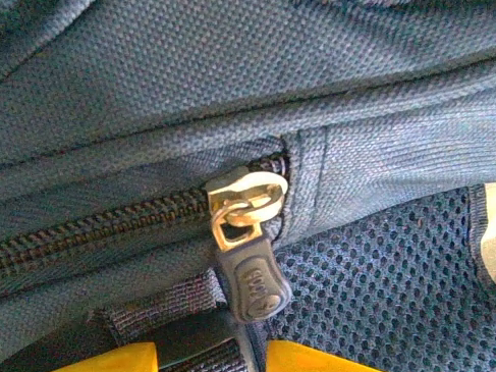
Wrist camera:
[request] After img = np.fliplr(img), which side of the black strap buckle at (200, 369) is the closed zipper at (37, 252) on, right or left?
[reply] Right.
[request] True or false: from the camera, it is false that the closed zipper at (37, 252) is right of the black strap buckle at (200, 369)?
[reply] True.
